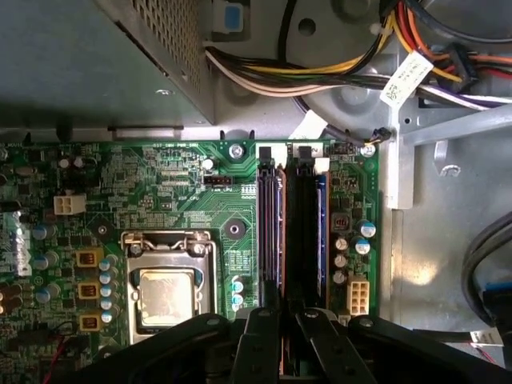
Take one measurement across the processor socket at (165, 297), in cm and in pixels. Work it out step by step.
Physical size ≈ 3.0 cm
Opposite edges: (140, 298), (194, 297)
Size in pixels = √((194 − 140)² + (298 − 297)²) = 54 px
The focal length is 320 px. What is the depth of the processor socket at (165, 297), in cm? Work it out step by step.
Distance = focal length × physical size ÷ size in pixels = 320 × 3.0 ÷ 54 = 17.8 cm
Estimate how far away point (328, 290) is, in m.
0.162
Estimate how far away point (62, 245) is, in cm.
17.9
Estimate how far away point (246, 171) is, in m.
0.175
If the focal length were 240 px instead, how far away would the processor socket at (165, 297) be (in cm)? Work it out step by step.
Distance = focal length × physical size ÷ size in pixels = 240 × 3.0 ÷ 54 = 13.3 cm
